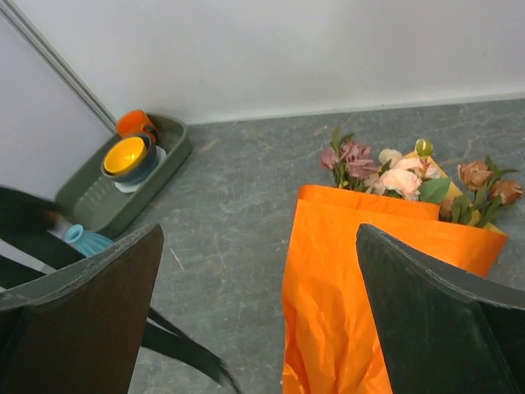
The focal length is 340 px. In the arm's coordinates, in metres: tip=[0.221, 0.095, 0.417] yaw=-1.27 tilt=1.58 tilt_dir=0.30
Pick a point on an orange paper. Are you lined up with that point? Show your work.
Orange paper: pixel (331, 349)
Going straight down, the gripper lands at: (365, 384)
Offset right in the image ~ -0.029 m
Offset up in the image ~ 0.033 m
Image right, in the arm's axes = (cos(yaw), sin(yaw)) = (cos(-1.27), sin(-1.27)) = (0.296, -0.955)
Image up, in the arm's axes = (-sin(yaw), cos(yaw)) = (0.955, 0.296)
Move = offset right * image right + offset up * image up = -0.029 * (0.296, -0.955) + 0.033 * (0.955, 0.296) = (0.023, 0.037) m
New position = tip + move = (0.221, 0.095) + (0.023, 0.037) = (0.244, 0.132) m
Distance to move = sqrt(0.023**2 + 0.037**2) = 0.044 m
Lined up (within 0.02 m)? 0.044 >= 0.02, so no
